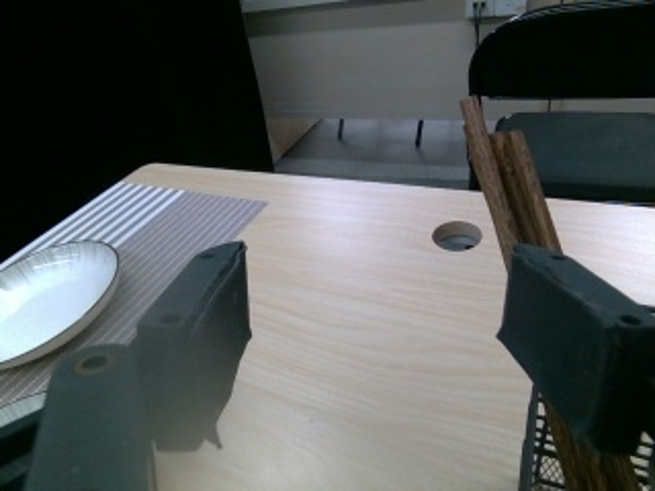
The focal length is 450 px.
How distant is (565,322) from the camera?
0.245 feet

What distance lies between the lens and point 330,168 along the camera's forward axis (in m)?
1.999

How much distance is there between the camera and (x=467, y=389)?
31.9cm

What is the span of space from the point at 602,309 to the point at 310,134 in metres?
2.336

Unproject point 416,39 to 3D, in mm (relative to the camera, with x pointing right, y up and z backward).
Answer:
(295, 682, -1460)

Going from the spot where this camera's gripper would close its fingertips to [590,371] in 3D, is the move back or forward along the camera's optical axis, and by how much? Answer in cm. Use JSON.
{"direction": "back", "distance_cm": 4.4}

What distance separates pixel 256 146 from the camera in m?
1.626

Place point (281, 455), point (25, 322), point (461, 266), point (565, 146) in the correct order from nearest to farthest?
point (281, 455) → point (461, 266) → point (25, 322) → point (565, 146)

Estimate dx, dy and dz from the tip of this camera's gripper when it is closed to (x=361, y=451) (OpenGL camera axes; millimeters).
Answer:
(12, -133, -187)

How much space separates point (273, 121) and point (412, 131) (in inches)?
25.95

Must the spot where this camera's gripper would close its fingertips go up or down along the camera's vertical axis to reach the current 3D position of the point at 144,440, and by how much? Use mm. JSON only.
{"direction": "down", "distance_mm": 17}

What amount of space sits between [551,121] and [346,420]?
1007mm

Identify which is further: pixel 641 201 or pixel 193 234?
pixel 641 201

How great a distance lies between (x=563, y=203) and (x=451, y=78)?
3.835 ft

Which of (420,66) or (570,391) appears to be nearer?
(570,391)

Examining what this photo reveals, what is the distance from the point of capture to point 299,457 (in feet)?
0.999

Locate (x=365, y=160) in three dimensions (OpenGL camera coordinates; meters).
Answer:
(0.170, 0.381, -1.994)

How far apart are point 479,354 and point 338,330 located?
0.387ft

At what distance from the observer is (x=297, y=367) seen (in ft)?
1.194

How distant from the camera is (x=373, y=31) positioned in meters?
1.510

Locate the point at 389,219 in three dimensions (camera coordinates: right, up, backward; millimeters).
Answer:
(70, 29, -499)

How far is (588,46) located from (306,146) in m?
1.636

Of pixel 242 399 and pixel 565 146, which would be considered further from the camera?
pixel 565 146

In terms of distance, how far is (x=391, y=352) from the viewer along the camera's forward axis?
35.8cm

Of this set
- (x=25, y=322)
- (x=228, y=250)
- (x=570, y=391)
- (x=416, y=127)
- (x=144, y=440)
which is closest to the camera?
(x=144, y=440)

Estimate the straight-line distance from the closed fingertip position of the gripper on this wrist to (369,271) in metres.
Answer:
0.329

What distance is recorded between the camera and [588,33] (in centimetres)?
65.3
